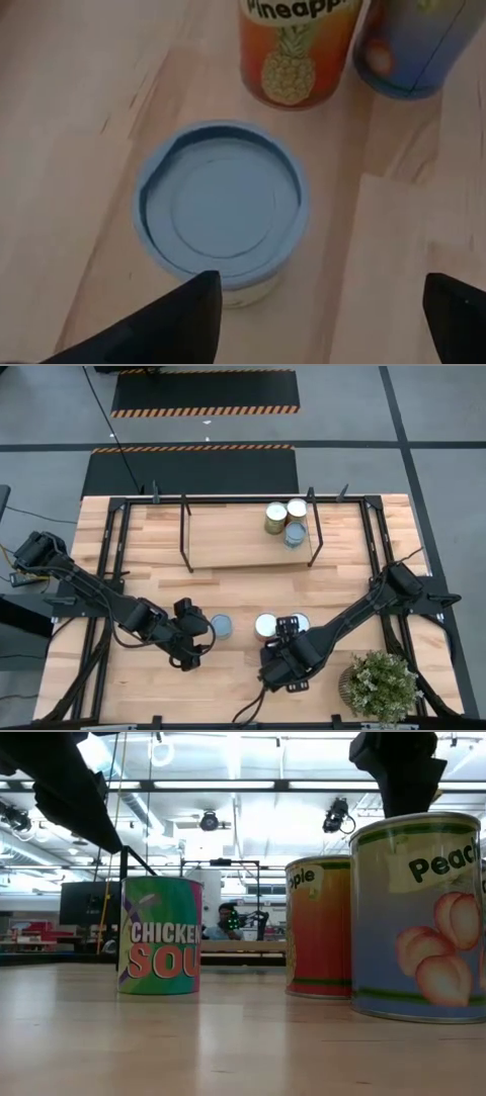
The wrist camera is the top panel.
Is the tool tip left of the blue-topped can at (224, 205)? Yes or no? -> no
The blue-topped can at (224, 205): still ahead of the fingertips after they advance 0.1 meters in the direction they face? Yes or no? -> no
